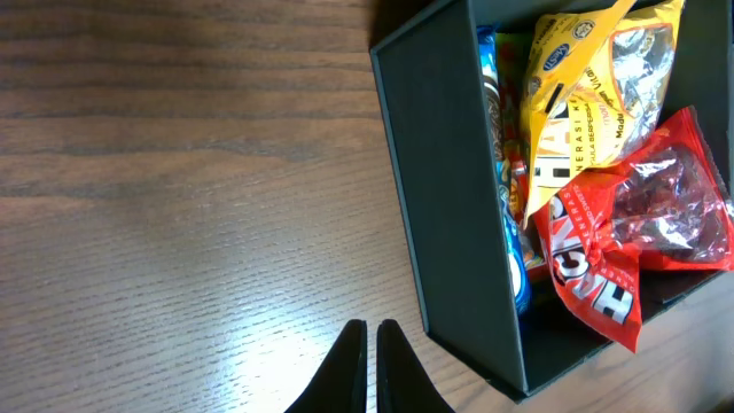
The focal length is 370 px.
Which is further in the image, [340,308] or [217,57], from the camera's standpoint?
[340,308]

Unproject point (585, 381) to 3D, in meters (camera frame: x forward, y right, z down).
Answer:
(0.320, 0.187, 0.151)

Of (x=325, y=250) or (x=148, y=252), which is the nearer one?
(x=148, y=252)

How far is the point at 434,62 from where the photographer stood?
0.547 feet

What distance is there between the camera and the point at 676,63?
243 millimetres

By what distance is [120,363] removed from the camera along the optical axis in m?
0.173

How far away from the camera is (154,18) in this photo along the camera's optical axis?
16.6 cm

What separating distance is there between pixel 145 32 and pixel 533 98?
184mm

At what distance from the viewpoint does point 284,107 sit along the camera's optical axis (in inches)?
7.61

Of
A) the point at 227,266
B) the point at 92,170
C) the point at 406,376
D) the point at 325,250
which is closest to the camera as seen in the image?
the point at 406,376

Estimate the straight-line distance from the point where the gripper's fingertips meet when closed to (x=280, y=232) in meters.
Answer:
0.115

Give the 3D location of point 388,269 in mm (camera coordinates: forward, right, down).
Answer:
(228, 11, 38)

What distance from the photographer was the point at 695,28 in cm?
23.1

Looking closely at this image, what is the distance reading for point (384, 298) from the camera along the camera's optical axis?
22.9cm

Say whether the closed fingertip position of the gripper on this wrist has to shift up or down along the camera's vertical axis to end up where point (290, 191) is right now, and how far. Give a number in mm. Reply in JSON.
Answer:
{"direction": "up", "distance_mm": 42}

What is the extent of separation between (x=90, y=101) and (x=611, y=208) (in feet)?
0.924

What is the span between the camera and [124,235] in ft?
0.554

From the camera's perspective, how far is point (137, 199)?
0.170m

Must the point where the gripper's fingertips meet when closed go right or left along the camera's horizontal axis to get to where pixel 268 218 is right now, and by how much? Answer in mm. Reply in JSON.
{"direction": "left", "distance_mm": 52}

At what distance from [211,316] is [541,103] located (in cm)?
19.5

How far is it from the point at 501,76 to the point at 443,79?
0.058 metres

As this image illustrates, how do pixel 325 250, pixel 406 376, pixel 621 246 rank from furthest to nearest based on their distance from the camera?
1. pixel 621 246
2. pixel 325 250
3. pixel 406 376

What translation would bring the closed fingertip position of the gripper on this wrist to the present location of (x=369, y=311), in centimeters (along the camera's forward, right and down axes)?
(13.0, 0.1, 2.9)

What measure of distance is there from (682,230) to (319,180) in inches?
8.59

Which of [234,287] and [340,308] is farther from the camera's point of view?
[340,308]

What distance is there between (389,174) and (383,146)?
0.056 ft

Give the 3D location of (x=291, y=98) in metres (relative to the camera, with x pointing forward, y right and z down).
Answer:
(0.194, -0.041, -0.057)
